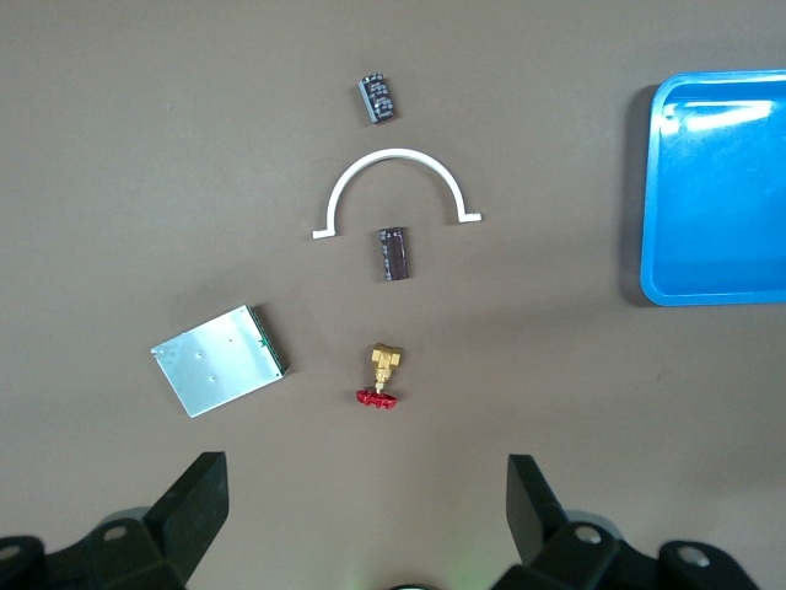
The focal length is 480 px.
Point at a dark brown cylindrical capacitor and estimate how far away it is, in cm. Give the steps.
Position in the image: (394, 252)
Opposite edges: (391, 227), (396, 279)
Size in pixels = sqrt((396 - 391)^2 + (279 - 227)^2) = 52 px
True size ≈ 6.1 cm
Depth = focal length * true size / size in pixels = 480 * 6.1 / 52 = 56.3 cm
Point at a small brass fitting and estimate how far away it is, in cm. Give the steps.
Position in the image: (386, 357)
Opposite edges: (377, 392), (388, 347)
Size in pixels = sqrt((388 - 377)^2 + (392 - 347)^2) = 46 px
True size ≈ 5.9 cm
Depth = focal length * true size / size in pixels = 480 * 5.9 / 46 = 61.6 cm
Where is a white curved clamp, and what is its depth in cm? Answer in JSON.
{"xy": [386, 154], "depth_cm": 54.2}
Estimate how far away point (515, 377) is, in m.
0.62
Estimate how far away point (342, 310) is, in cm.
59.8
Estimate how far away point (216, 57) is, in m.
0.54
